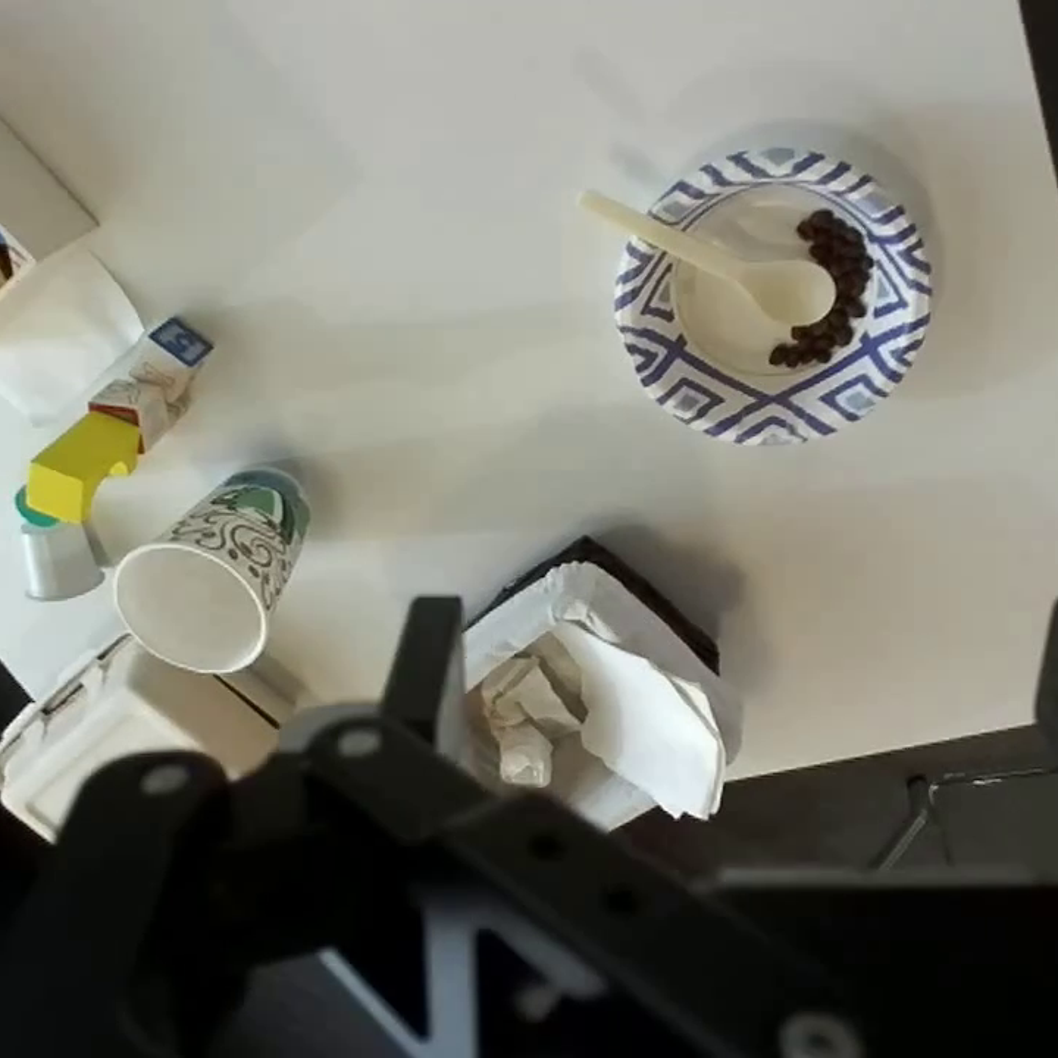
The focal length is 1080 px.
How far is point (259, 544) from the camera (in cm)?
60.6
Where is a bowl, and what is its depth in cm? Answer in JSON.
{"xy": [697, 332], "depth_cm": 57.4}
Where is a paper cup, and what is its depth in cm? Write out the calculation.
Pixel: (202, 578)
Endpoints: (142, 644), (309, 517)
Apparent size = √((309 - 142)² + (644 - 517)²) = 210 px
Actual size ≈ 12.0 cm
Distance = focal length · actual size / apparent size = 1080 · 12.0 / 210 = 61.7 cm
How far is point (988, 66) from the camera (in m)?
0.482
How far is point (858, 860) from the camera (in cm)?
178.8
